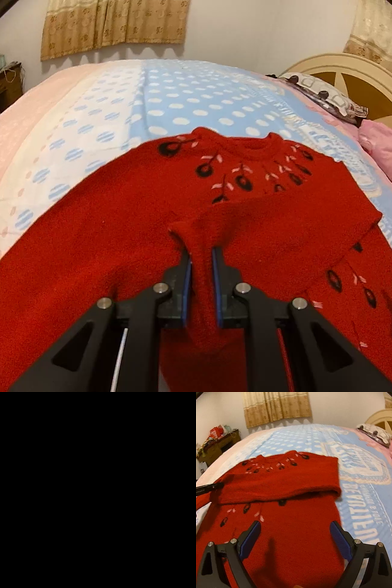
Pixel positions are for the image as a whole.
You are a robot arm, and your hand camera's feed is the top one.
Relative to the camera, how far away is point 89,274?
11.7cm

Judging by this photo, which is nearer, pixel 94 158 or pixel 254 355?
pixel 254 355

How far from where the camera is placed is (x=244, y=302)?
0.221ft

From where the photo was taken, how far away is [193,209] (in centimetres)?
18.1

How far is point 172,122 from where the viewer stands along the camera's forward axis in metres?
0.308

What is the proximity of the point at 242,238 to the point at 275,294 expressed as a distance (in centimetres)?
5.7

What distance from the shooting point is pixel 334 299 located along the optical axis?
0.122 meters

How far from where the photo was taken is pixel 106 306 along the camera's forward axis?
6.0 cm

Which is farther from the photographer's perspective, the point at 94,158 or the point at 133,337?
the point at 94,158

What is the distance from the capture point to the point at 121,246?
14.2cm

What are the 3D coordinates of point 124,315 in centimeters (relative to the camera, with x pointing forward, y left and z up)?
(6.0, 3.0, -4.9)

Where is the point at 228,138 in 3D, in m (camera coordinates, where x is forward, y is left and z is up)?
(0.268, -0.048, 0.087)

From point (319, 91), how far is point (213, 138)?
105.5cm

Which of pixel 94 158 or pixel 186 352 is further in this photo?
pixel 94 158

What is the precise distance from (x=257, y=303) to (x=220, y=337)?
5.7 cm

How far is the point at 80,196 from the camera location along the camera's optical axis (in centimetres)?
16.7

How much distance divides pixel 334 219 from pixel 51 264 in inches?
12.38
